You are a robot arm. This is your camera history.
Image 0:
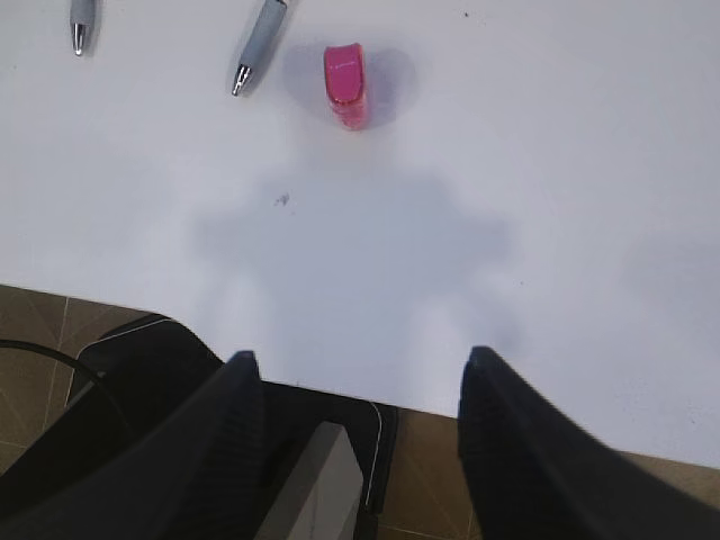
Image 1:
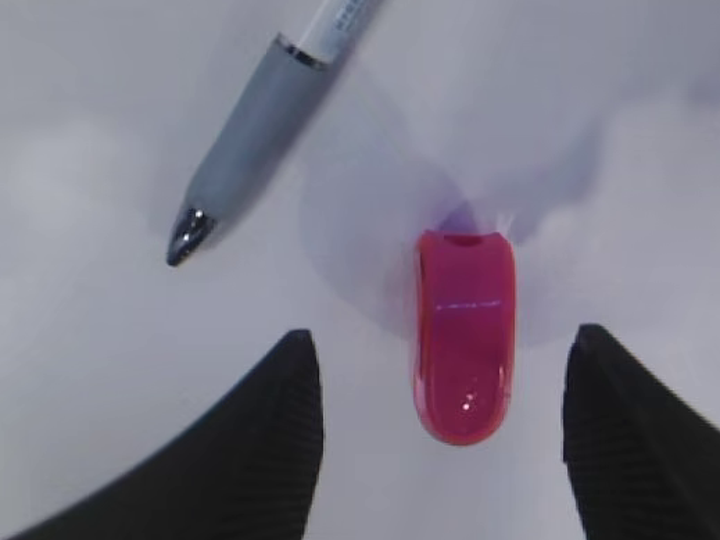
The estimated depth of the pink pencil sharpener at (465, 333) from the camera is 13 cm.
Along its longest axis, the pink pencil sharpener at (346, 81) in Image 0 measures 4 cm.
